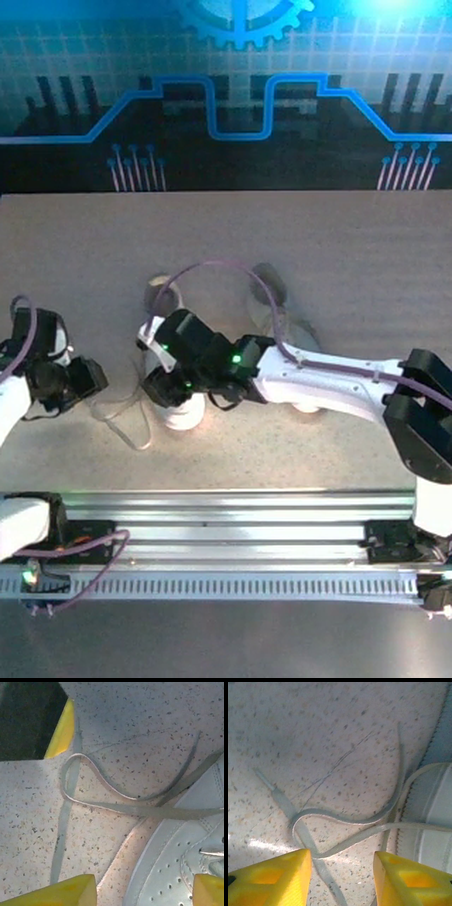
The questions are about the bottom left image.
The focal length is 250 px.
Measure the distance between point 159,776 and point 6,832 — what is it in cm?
15.3

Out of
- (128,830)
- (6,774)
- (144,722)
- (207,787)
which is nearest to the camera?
(207,787)

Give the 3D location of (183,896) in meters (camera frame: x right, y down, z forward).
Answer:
(0.040, 0.057, 0.133)

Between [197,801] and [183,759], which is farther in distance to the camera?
[183,759]

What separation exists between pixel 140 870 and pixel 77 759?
0.423 ft

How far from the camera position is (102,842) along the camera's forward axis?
8.54 inches

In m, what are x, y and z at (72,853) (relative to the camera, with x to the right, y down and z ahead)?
(-0.034, 0.052, 0.222)

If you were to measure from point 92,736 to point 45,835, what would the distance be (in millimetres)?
105

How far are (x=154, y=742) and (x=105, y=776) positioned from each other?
5.6cm

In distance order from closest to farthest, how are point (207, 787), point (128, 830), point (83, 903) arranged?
point (83, 903) → point (207, 787) → point (128, 830)

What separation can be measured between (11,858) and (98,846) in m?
0.083

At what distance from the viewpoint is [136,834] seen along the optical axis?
21.1cm

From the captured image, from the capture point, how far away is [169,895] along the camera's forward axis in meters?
0.139

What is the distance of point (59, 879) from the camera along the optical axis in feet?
0.718

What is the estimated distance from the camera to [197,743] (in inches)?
8.55

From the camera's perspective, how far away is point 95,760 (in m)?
0.240

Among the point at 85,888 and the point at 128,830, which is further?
the point at 128,830

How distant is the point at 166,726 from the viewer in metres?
0.230

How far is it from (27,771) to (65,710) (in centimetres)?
13.8

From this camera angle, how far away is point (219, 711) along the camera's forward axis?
220mm

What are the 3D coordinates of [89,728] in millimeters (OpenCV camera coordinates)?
(-23, -65, 252)

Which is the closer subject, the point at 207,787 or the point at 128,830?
the point at 207,787

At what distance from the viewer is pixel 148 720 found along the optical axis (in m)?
0.237
